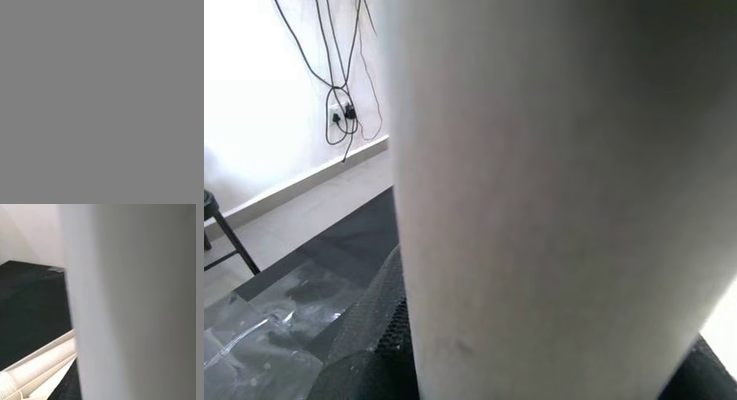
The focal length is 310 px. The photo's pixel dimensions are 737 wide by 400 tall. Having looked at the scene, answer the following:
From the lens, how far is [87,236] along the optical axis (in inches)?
2.81

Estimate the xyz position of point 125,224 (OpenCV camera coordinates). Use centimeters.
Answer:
(0.6, -1.7, 6.8)

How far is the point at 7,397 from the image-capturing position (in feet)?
1.405

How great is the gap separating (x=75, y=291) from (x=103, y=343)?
0.015 meters

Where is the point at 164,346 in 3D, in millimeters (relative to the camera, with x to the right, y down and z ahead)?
(14, 9, 64)

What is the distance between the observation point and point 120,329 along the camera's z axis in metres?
0.072

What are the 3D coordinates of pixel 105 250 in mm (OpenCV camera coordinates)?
(1, -11, 69)

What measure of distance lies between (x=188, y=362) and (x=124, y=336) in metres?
0.017

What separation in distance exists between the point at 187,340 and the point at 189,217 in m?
0.024

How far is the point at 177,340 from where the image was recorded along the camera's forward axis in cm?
6.2

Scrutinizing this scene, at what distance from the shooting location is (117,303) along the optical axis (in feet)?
0.237

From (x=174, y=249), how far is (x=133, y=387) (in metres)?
0.030

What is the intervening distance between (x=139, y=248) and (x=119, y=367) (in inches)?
1.04

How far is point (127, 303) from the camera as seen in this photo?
0.079m

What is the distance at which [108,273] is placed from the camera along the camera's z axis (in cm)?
8.2

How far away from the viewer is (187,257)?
0.187ft

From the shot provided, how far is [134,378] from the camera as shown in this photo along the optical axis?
67 millimetres
